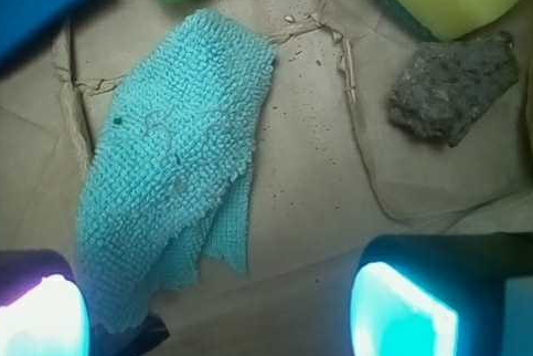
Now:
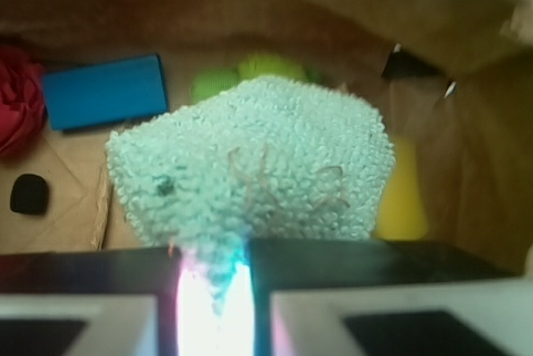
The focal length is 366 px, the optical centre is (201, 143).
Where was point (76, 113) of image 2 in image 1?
out of view
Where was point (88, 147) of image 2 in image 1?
[35, 80]
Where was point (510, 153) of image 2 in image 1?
out of view
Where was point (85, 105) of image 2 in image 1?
out of view
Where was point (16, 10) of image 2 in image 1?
out of view
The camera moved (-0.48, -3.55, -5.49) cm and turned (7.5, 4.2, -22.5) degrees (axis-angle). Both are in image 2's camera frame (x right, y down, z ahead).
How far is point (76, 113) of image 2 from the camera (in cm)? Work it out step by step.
Same point in image 1: out of view, so can't triangulate
Depth ≈ 18.7 cm
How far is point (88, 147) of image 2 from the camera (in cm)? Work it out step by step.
Same point in image 1: (35, 80)
Lens distortion: small
With the camera's turn undone = (35, 80) rotated by (-7.5, -4.2, 22.5) degrees = (35, 62)
Shift in y = 62 - 147 = -85 px
Pixels from centre = 62 - 143 = -81 px
Depth = (focal length × move down - pixels from centre × move ahead) / shift = (366 × (-3.55) - (-81) × (-5.49)) / (-85) = (-1299.3 - 444.69) / (-85) = -1743.99 / (-85) = 20.5 cm
